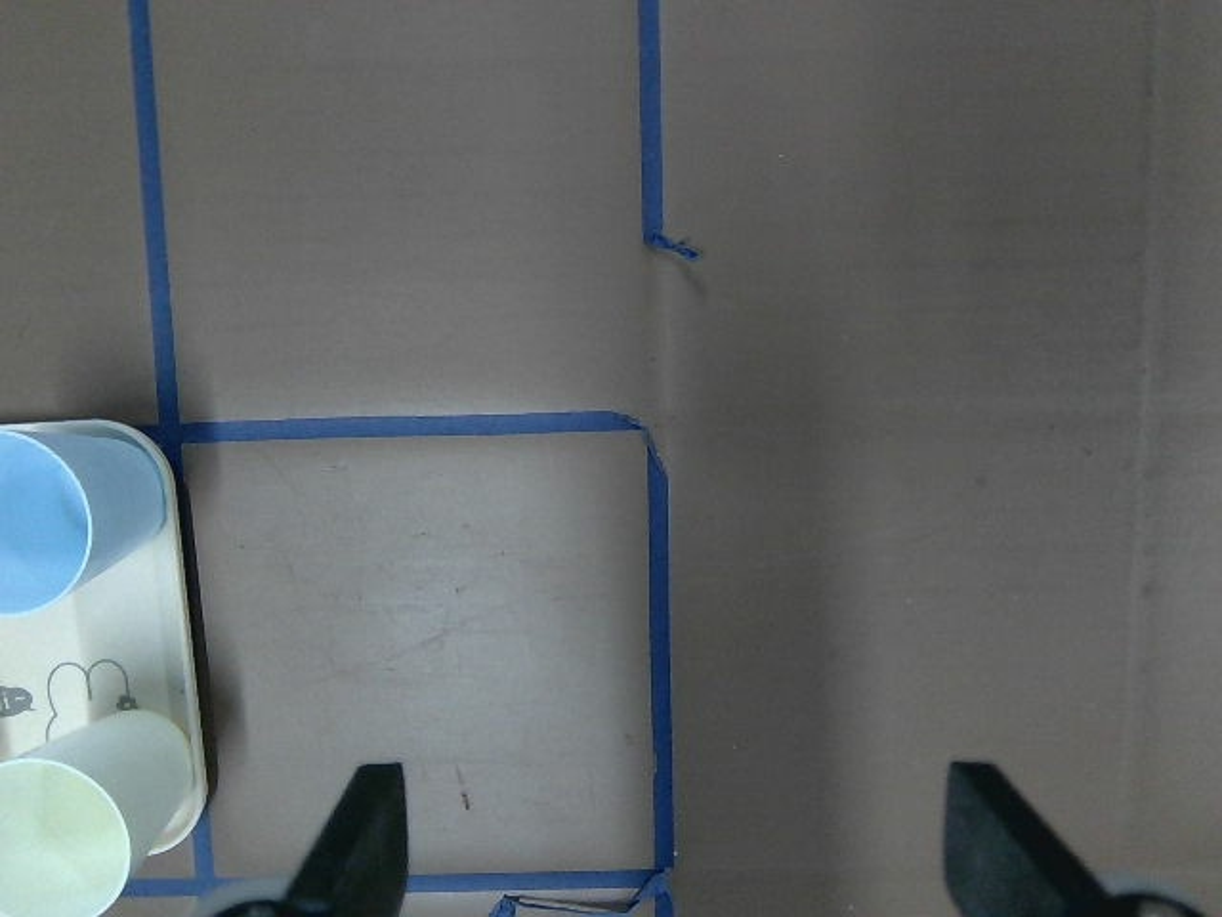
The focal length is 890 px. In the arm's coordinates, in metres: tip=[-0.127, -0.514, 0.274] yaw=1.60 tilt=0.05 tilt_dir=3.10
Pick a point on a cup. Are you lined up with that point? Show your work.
Cup: at (83, 497)
Spot straight below the gripper: (643, 542)
Gap right in the picture ~ -0.230 m
Gap up in the picture ~ 0.034 m
Picture right, in the arm's axes = (cos(yaw), sin(yaw)) = (cos(1.60), sin(1.60)) = (-0.029, 1.000)
Picture up, in the arm's axes = (-sin(yaw), cos(yaw)) = (-1.000, -0.029)
Move = gap right * picture right + gap up * picture up = -0.230 * (-0.029, 1.000) + 0.034 * (-1.000, -0.029) = (-0.027, -0.231) m
New position = tip + move = (-0.127, -0.514) + (-0.027, -0.231) = (-0.154, -0.745) m
Length of the move = sqrt((-0.027)**2 + (-0.231)**2) = 0.233 m
Lined up (within 0.02 m)? 0.233 >= 0.02, so no
